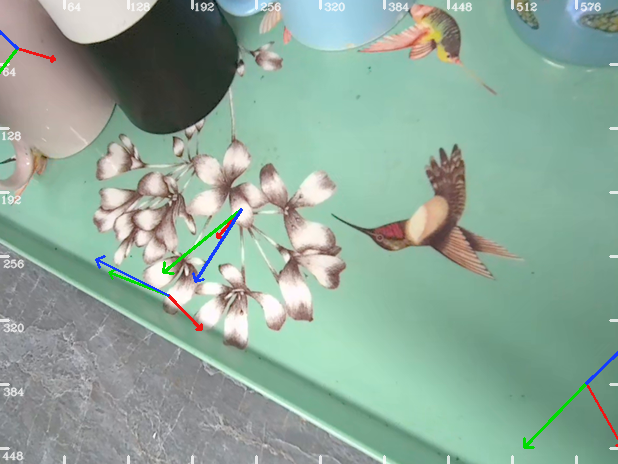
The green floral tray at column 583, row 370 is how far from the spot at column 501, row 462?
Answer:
4.8cm.
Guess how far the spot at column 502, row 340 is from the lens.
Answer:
20.1cm.
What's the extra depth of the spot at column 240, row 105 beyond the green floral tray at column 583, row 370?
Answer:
7.7cm.
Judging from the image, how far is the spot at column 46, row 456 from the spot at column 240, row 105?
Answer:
22.3cm.
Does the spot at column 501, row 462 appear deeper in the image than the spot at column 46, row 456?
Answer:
Nope.
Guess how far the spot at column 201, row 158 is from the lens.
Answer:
26.3cm.
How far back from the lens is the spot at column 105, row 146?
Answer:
28.5cm.
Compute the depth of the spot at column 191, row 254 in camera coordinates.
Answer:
24.5cm.
